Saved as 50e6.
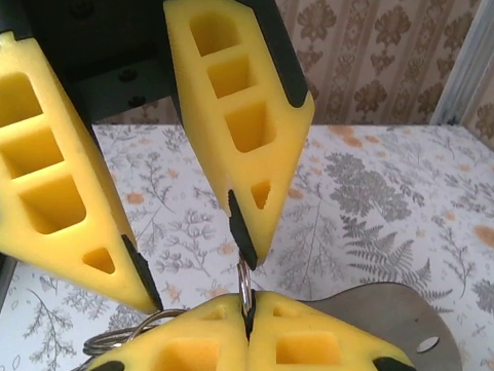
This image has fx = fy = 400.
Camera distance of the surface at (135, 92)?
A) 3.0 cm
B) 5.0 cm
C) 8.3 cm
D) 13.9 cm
D

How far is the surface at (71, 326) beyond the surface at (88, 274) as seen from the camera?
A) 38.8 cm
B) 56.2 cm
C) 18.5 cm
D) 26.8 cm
D

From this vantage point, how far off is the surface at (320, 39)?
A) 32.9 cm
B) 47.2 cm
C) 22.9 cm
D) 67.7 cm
D

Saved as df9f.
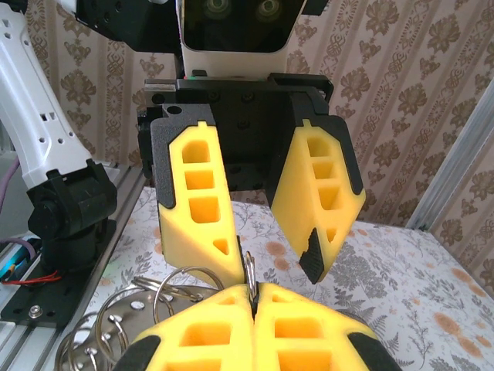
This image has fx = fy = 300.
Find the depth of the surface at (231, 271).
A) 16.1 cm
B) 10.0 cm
B

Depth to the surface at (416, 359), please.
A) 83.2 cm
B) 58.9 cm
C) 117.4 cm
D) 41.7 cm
D

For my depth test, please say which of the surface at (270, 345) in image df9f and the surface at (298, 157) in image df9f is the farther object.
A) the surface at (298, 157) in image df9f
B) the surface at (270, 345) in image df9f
A

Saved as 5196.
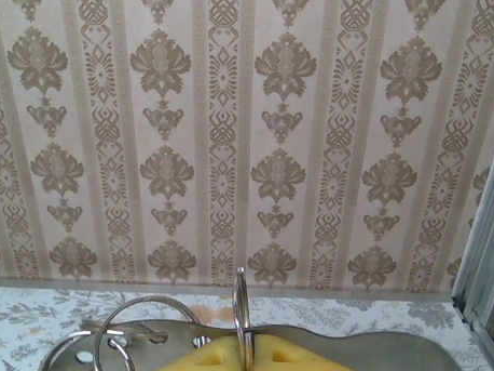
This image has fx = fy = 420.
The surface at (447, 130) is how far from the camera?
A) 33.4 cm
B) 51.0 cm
B

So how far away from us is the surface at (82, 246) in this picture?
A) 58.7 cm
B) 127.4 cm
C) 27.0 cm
A

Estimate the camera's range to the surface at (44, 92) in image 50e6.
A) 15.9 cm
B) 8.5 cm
B

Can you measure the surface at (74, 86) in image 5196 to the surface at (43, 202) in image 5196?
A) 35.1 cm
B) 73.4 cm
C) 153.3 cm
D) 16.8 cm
D

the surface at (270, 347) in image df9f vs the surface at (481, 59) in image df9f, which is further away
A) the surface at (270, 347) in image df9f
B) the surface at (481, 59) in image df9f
B

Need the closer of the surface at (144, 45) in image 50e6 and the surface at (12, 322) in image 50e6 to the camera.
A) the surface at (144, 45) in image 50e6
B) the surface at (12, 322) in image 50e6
A

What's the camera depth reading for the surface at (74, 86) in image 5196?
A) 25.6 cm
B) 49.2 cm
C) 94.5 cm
B

